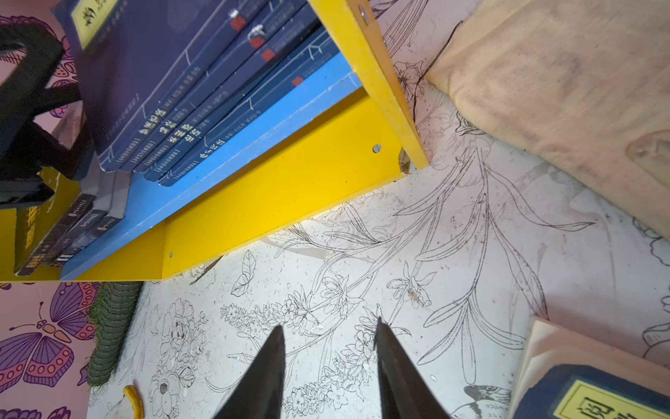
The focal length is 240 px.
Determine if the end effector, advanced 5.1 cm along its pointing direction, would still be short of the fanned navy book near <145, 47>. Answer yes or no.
Yes
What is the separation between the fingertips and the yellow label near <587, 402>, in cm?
15.0
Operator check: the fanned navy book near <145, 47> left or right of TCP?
left
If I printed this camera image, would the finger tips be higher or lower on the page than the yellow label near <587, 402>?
Higher
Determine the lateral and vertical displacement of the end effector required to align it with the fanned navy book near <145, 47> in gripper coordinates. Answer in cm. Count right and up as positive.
[-10.8, 10.3]
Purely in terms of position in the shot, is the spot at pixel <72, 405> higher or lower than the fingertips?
Lower
